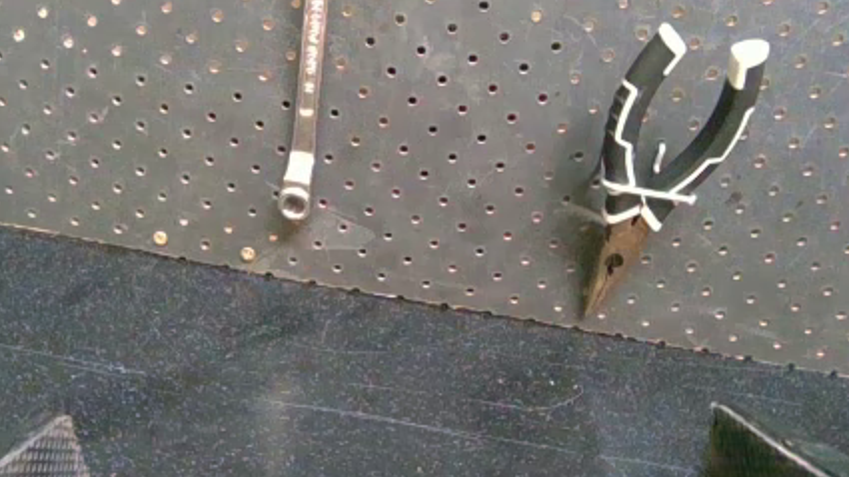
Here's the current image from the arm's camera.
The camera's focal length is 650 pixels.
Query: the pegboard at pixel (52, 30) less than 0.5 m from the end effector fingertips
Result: Yes.
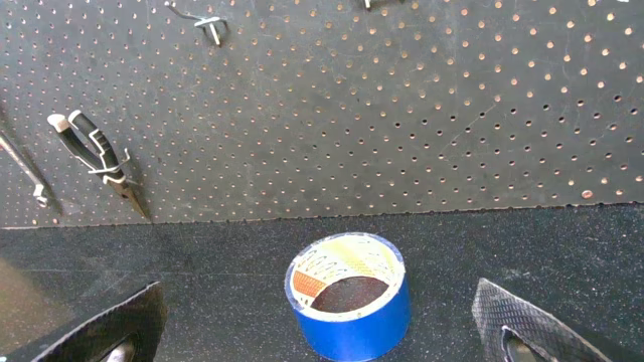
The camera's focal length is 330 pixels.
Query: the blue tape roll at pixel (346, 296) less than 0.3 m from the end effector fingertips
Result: Yes.
